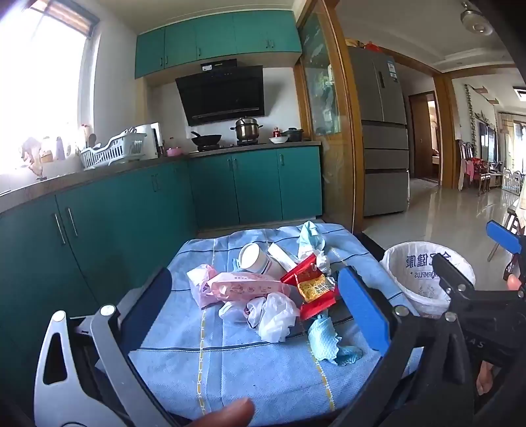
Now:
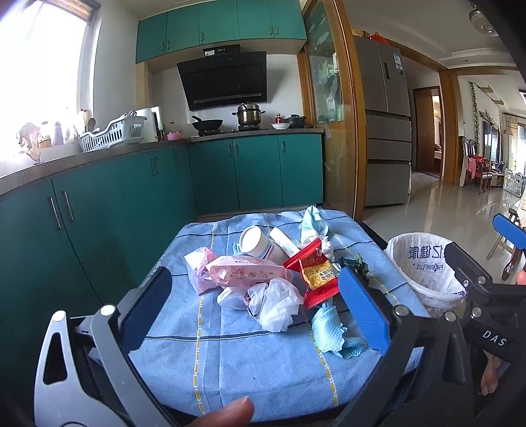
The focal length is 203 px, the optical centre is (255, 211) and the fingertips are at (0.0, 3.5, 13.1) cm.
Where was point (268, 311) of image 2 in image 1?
[266, 323]
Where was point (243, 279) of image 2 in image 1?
[243, 293]
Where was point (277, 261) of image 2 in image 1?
[275, 276]
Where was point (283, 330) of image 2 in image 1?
[281, 340]
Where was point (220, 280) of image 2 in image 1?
[220, 295]
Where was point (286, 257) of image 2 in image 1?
[283, 272]
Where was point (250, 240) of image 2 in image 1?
[249, 257]
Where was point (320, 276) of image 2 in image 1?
[315, 290]
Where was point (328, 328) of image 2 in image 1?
[324, 338]
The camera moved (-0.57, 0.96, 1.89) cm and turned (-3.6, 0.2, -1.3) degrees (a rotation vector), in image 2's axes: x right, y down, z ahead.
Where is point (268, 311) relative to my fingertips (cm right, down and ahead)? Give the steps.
Same point in image 1: (266, 323)
Lens distortion: too large to triangulate
Depth by eye ≈ 23.1 cm
Right of the camera ≈ 1.6 cm
Down from the camera ≈ 12.6 cm
From the fingertips = (right, down, depth) - fingertips = (1.6, 12.6, 23.1) - (0.0, 3.5, 13.1) = (1.6, 9.1, 10.0) cm
Between the fingers? no
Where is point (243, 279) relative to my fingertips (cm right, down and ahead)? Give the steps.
Same point in image 1: (243, 293)
Lens distortion: small
Corrected for the turn = (243, 293) rotated by (3.6, -0.2, 1.3) degrees = (241, 278)
Parallax in x = 241 - 243 = -2 px, too small to triangulate
Depth by eye ≈ 27.1 cm
Right of the camera ≈ -1.6 cm
Down from the camera ≈ 9.4 cm
From the fingertips = (right, down, depth) - fingertips = (-1.6, 9.4, 27.1) - (0.0, 3.5, 13.1) = (-1.6, 5.9, 14.0) cm
Between the fingers? no
